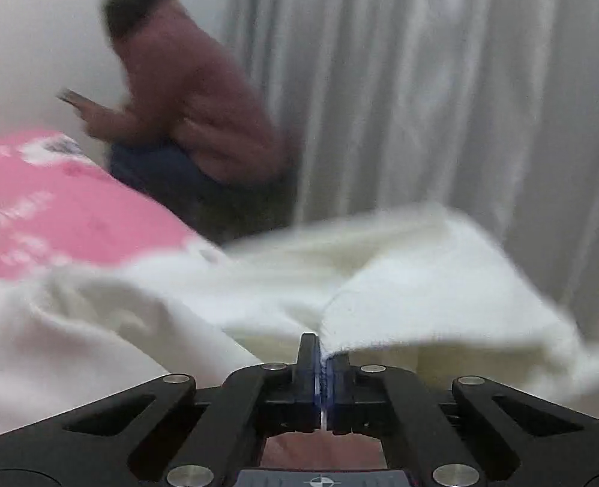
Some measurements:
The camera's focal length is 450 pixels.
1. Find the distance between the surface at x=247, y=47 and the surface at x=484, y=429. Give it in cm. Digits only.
186.7
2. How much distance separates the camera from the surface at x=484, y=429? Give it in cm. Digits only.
7.2
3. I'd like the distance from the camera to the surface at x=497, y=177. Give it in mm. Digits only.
1039
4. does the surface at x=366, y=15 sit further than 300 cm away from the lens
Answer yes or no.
No.
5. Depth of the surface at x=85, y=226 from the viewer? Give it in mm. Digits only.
463
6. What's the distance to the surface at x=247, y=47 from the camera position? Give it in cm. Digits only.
172.1
